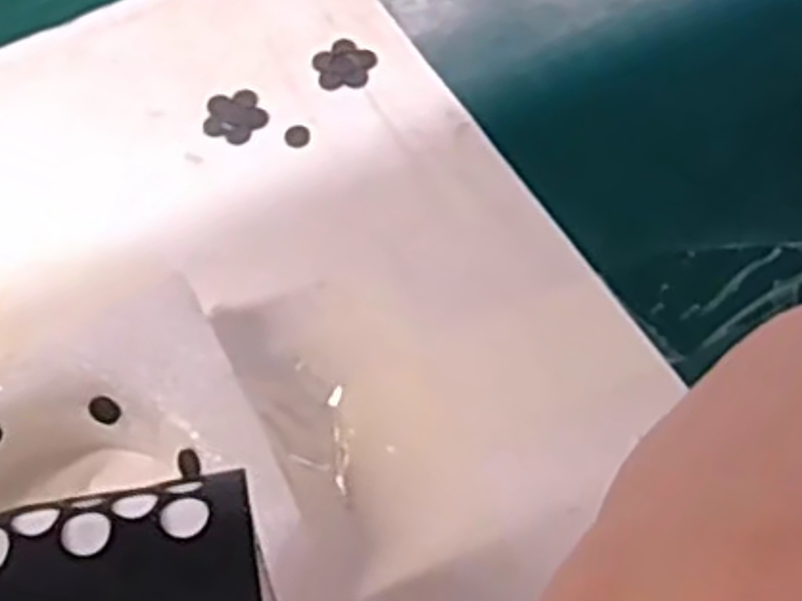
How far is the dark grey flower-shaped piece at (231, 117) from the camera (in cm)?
46.0
